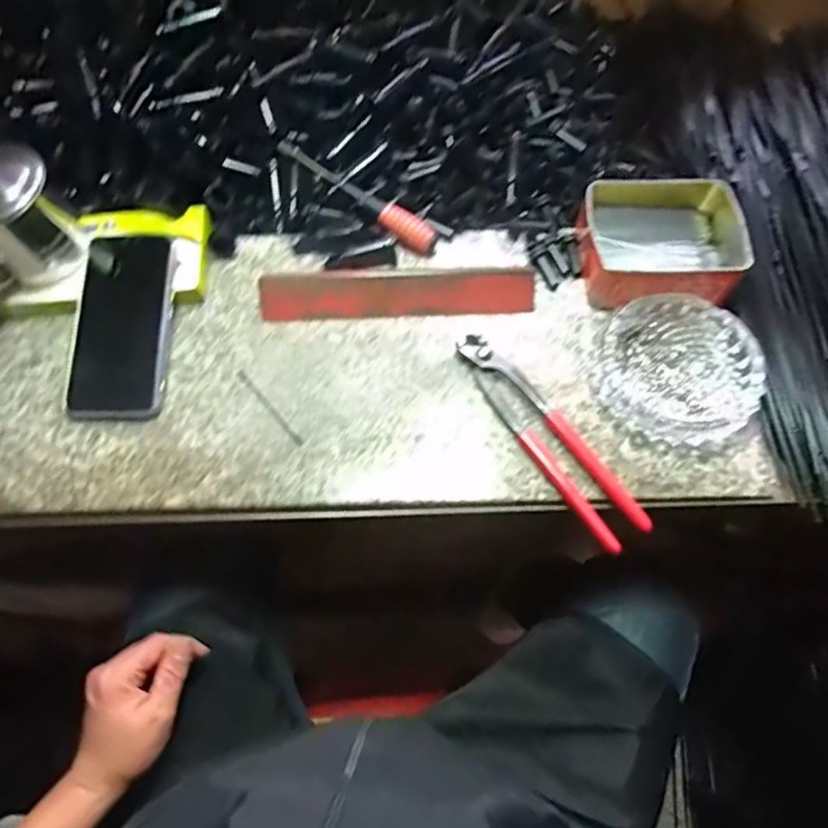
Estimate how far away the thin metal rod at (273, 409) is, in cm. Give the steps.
Edge pixels: (237, 371), (302, 445)
Physical size across the view ≈ 7.8 cm
Size in the image = √((302 − 237)² + (445 − 371)²) = 98 px
Focal length ≈ 570 px
Depth = focal length × physical size / size in the image = 570 × 7.8 / 98 = 45.4 cm
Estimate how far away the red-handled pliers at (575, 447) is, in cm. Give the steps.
Edge pixels: (477, 335), (643, 532)
Physical size across the view ≈ 19.5 cm
Size in the image = √((643 − 477)² + (532 − 335)²) = 258 px
Depth = focal length × physical size / size in the image = 570 × 19.5 / 258 = 43.1 cm
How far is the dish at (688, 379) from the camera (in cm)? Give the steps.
Edge pixels: (589, 371), (766, 371)
Physical size across the view ≈ 13.7 cm
Size in the image = 766 − 589 = 177 px
Depth = focal length × physical size / size in the image = 570 × 13.7 / 177 = 44.1 cm
